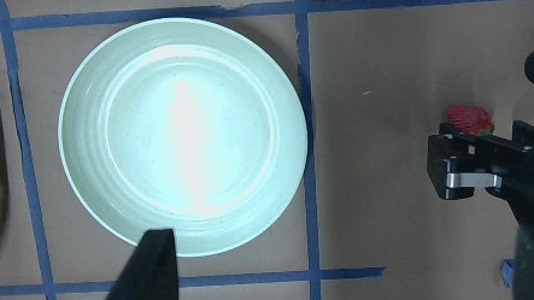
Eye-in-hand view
**Question:** If I wanted my jaws lined up with the plate at <182, 133>, how far would I slide sideways, in millimeters? No need to be exact.
**Answer:** Left: 119 millimeters.

**Question:** how far ahead of the gripper tips is the plate at <182, 133> along its axis
Measure in millimeters. No need to be exact.
**Answer:** Approx. 302 millimeters.

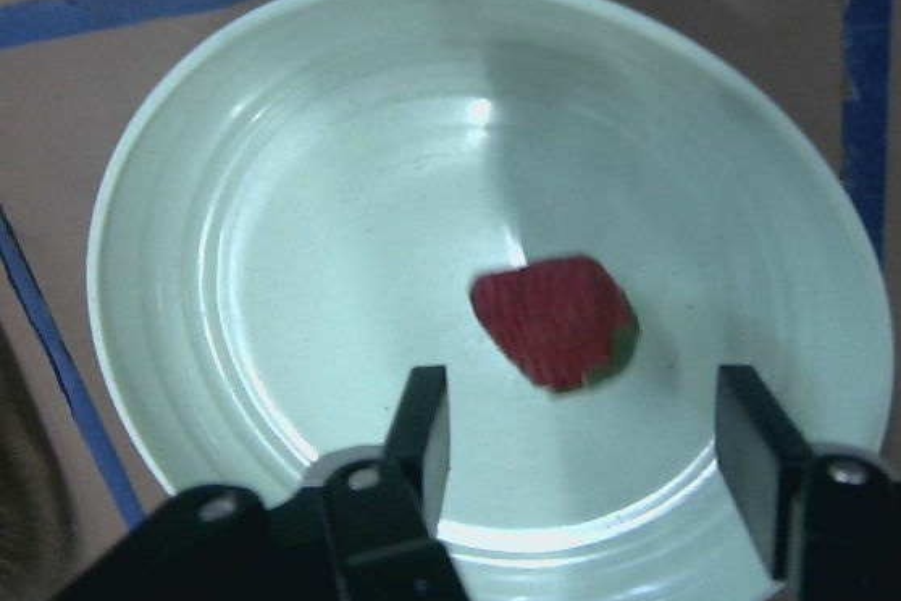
**Question:** If I wanted my jaws lined up with the red strawberry, how far would I slide sideways, in millimeters? No need to be exact.
**Answer:** Left: 5 millimeters.

**Question:** how far ahead of the gripper tips is the plate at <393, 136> along its axis
Measure in millimeters. No need to be exact.
**Answer:** Approx. 34 millimeters.

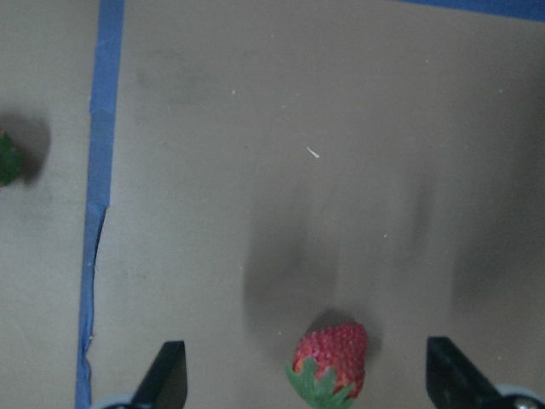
**Question:** If I wanted my jaws lined up with the red strawberry, how far would I slide sideways, in millimeters? No need to be exact.
**Answer:** Right: 9 millimeters.

